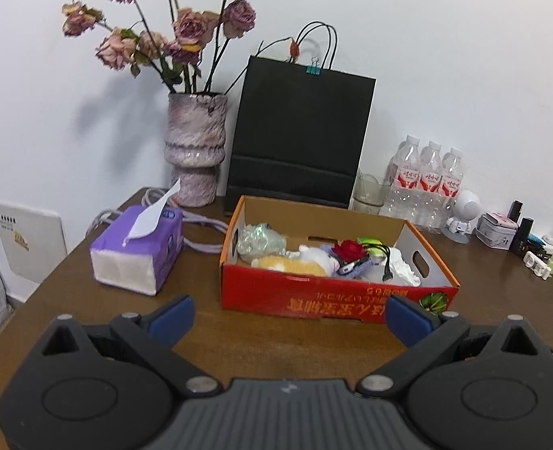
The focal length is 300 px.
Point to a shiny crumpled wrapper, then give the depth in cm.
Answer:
[259,239], 46.1 cm

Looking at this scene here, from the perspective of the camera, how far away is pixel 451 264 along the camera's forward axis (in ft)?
1.92

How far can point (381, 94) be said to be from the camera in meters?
0.63

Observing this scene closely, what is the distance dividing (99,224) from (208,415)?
1.934ft

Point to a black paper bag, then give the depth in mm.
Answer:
[299,138], 578 mm

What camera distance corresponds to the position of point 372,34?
1.850 ft

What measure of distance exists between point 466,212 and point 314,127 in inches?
18.13

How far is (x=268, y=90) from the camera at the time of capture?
21.39 inches

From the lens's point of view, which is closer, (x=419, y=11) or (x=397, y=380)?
(x=397, y=380)

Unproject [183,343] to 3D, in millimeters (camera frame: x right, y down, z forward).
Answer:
(-109, 138, 320)

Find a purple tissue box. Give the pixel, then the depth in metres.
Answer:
(139, 255), 0.352 metres

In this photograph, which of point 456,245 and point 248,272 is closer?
point 248,272

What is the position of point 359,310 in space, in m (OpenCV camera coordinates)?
(0.110, 0.114, 0.380)

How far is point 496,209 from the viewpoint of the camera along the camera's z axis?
73.5 centimetres

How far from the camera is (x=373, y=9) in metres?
0.54

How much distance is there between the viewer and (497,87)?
578 millimetres

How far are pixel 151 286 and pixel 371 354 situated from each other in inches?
11.79

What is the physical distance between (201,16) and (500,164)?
0.83m

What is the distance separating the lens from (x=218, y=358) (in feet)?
1.02

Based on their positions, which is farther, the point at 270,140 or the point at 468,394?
the point at 270,140
